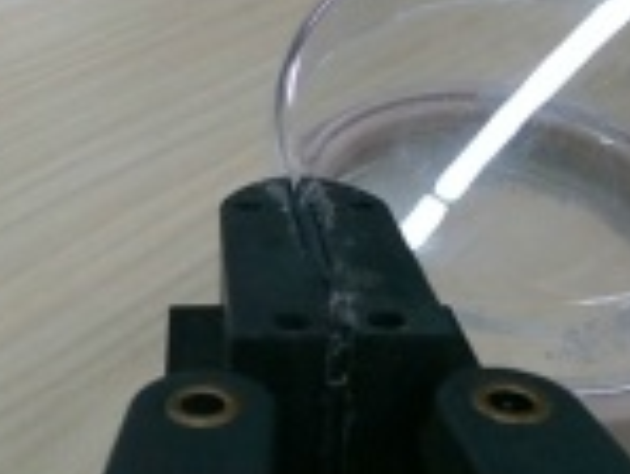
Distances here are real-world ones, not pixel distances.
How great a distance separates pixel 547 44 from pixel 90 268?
148 millimetres

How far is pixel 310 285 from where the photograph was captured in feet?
0.301

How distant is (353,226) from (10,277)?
172 mm

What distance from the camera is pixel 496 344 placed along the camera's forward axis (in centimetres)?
11.1

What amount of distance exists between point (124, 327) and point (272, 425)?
0.182 meters

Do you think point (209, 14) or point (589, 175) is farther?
point (209, 14)

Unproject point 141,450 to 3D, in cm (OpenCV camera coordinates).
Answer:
(-1.3, 1.6, 6.7)

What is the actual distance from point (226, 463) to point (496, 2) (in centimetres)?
12.2

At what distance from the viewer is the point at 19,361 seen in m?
0.235

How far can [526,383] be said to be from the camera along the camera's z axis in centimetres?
7.8

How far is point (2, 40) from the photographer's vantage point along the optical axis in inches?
13.78

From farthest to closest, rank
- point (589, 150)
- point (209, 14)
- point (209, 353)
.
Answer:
point (209, 14) → point (589, 150) → point (209, 353)

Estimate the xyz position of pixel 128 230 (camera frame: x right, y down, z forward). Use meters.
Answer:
(-0.057, -0.002, 0.275)

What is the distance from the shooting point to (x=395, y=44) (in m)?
0.166

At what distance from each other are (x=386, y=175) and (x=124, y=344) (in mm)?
105

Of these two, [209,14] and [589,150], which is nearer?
[589,150]

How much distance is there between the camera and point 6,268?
258mm

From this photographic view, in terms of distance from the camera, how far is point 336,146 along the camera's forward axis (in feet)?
0.543

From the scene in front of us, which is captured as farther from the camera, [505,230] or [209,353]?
[505,230]

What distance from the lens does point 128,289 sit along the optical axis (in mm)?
258

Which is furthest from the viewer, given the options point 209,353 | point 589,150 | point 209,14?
point 209,14

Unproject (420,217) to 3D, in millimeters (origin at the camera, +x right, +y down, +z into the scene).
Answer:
(19, -4, 171)
